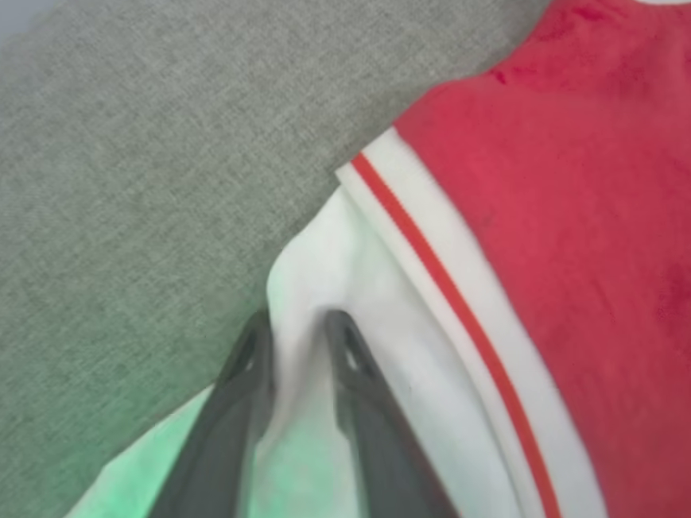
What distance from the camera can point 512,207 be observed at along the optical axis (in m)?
0.10

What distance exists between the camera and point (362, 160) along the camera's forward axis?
4.00 inches

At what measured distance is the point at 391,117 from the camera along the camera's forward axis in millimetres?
112

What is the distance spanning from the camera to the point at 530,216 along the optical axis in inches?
4.13

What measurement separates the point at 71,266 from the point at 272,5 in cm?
8.9

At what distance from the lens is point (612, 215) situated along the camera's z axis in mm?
109

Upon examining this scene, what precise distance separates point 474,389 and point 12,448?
0.12 metres

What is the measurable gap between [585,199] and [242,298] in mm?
94

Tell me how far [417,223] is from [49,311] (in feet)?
0.31

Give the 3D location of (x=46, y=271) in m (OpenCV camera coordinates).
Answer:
(-0.076, 0.003, 0.090)

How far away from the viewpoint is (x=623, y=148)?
0.369 ft

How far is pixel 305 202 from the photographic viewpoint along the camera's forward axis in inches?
4.10

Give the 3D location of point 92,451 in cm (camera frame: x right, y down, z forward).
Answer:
(-6.3, 4.9, 9.1)

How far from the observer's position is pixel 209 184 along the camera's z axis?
9.8 centimetres
